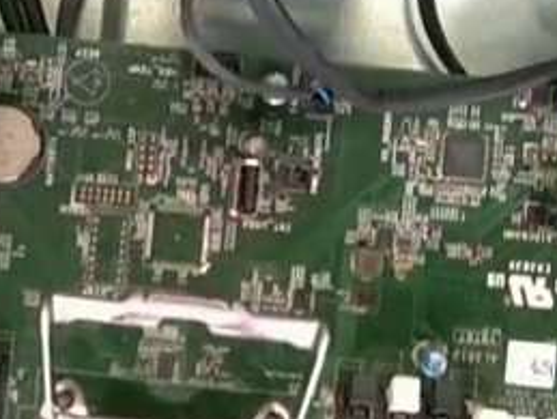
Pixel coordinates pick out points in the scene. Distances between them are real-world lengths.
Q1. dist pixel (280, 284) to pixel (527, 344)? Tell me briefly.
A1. 67 mm

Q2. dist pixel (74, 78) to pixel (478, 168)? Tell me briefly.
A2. 111 mm

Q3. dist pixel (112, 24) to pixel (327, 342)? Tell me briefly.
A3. 106 mm

